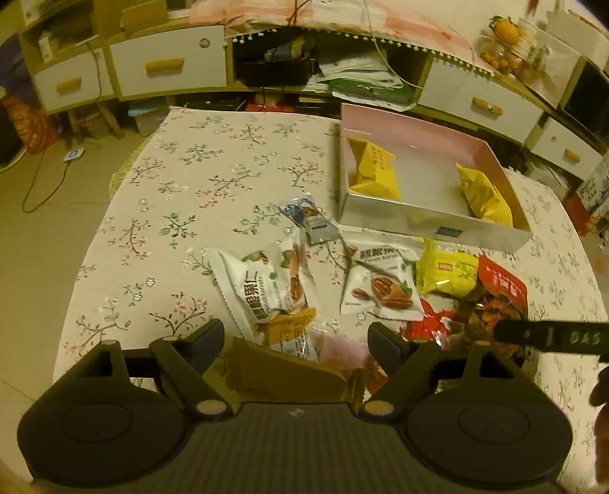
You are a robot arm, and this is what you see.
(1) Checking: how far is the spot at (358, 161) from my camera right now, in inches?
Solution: Maybe 12.3 inches.
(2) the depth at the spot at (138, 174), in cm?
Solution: Roughly 30.7 centimeters from the viewpoint.
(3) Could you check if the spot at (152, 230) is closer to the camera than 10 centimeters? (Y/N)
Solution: N
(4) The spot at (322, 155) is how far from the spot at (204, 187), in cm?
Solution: Around 15.6 centimeters, point to point.
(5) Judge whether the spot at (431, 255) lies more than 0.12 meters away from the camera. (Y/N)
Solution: Y
